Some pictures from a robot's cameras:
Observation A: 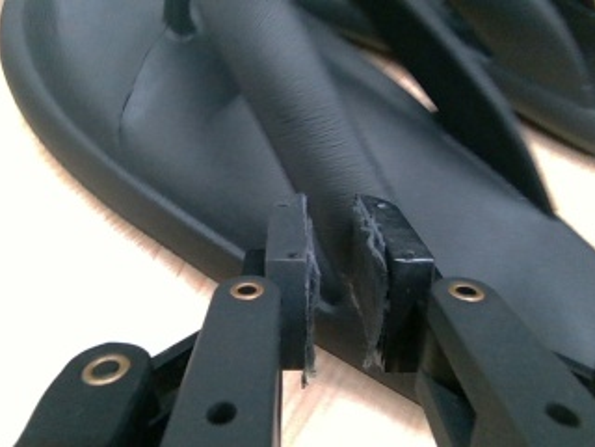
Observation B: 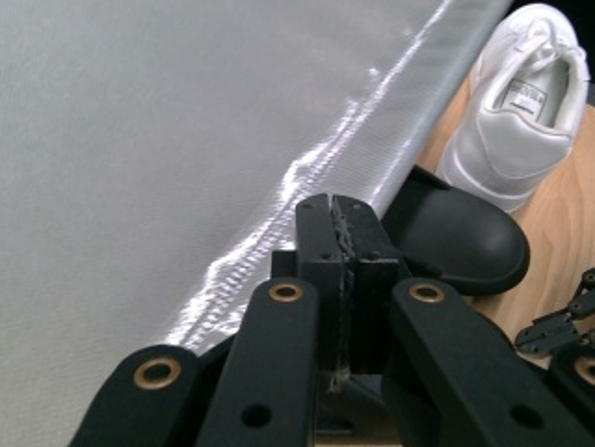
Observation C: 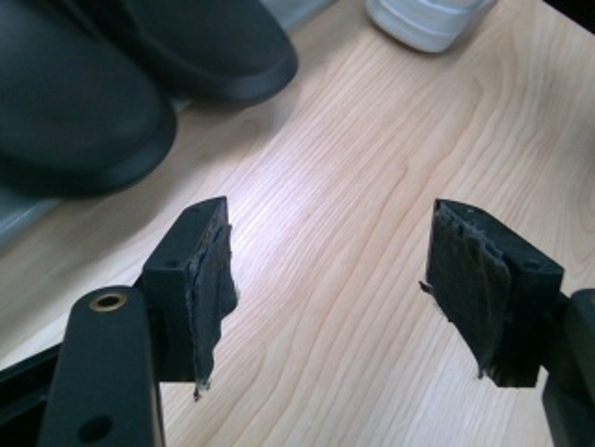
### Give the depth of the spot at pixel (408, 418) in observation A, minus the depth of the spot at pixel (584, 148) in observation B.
-284 mm

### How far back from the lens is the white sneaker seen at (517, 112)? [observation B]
292 mm

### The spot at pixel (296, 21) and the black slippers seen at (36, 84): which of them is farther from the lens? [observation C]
The spot at pixel (296, 21)

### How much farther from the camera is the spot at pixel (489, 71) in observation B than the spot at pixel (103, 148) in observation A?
215 mm

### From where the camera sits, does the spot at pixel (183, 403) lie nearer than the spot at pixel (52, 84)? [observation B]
Yes

